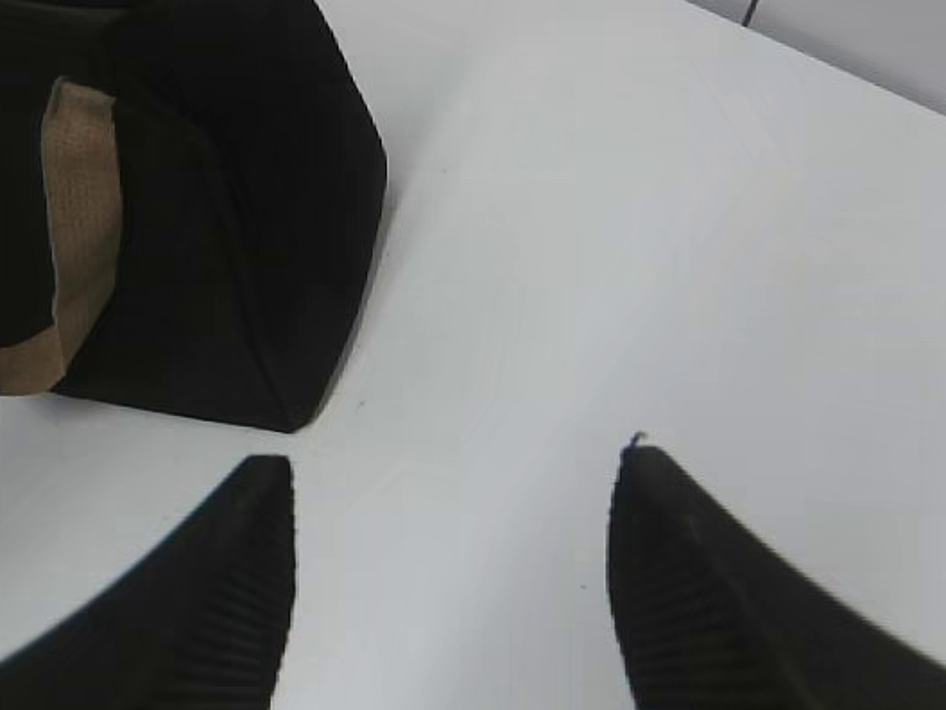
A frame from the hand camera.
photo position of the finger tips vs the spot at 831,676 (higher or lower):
Higher.
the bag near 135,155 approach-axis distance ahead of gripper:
20.0 centimetres.
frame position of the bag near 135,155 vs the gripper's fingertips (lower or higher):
Higher.
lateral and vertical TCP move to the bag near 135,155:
Left by 10.4 centimetres and up by 0.6 centimetres.
